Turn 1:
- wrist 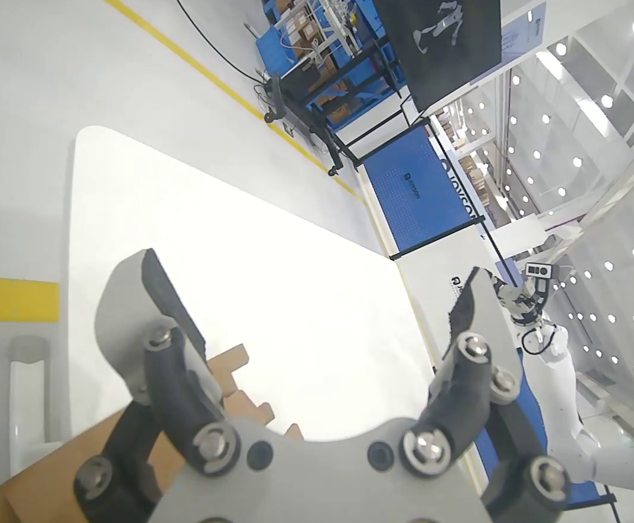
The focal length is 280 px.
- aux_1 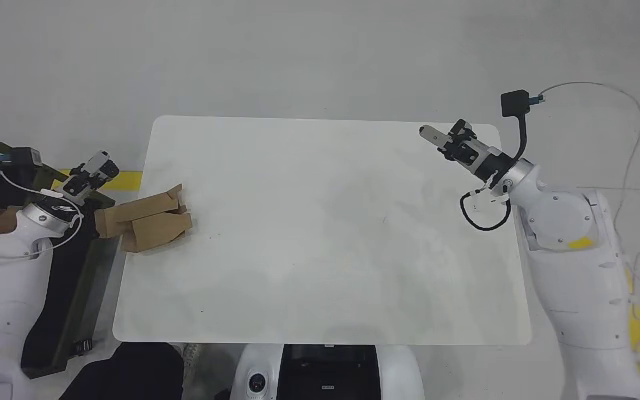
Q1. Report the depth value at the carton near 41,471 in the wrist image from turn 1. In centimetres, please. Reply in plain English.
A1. Approximately 13.9 centimeters.

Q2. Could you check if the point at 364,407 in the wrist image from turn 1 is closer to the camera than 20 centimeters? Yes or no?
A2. no

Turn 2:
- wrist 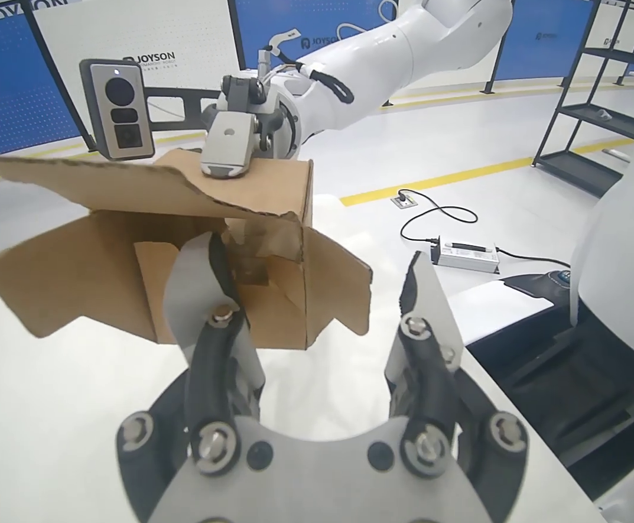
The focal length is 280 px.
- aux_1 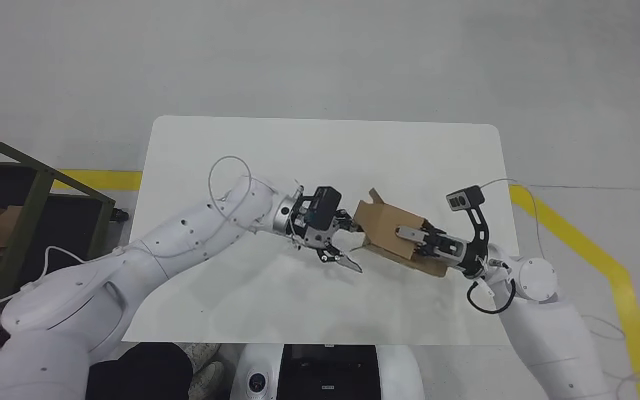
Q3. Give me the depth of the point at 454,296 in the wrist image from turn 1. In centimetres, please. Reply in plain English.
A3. Around 323.8 centimeters.

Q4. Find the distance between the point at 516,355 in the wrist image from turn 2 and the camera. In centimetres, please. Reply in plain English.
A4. 62.2 centimeters or so.

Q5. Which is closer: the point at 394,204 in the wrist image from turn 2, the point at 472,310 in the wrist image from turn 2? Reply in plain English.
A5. The closer one is the point at 472,310 in the wrist image from turn 2.

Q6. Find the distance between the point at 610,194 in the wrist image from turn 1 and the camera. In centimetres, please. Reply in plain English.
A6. The camera is 395.8 centimeters from the point at 610,194 in the wrist image from turn 1.

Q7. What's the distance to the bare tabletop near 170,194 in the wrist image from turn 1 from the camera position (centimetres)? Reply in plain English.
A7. Around 29.4 centimeters.

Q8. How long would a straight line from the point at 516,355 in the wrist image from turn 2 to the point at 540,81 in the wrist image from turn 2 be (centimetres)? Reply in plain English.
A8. I'd say 455.6 centimeters.

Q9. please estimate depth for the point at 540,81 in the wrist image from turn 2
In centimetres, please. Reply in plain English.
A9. Depth: 342.4 centimeters.

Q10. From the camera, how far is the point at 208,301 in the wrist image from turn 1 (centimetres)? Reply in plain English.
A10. Estimated at 27.8 centimeters.

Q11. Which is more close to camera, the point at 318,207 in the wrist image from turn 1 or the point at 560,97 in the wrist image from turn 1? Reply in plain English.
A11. That's the point at 318,207 in the wrist image from turn 1.

